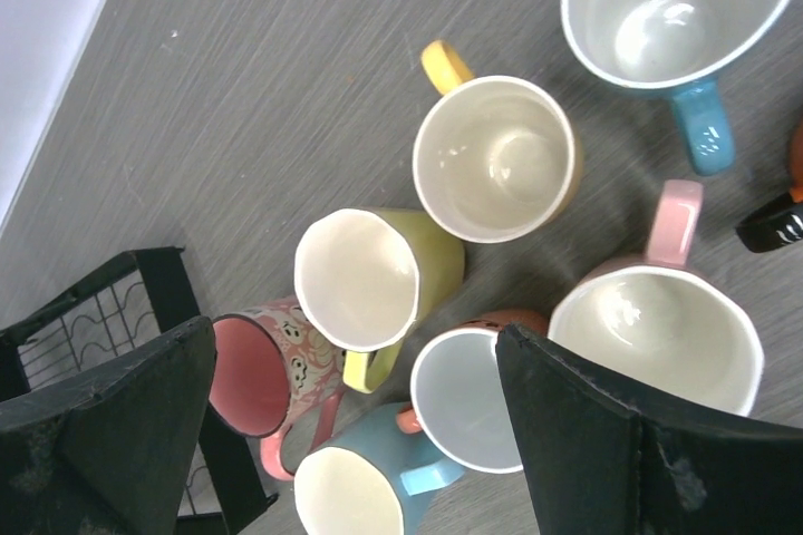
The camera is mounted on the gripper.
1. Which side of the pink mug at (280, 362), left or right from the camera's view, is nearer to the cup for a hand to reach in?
Right.
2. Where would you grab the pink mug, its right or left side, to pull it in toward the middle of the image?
Right.
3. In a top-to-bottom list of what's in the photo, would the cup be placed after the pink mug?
No.
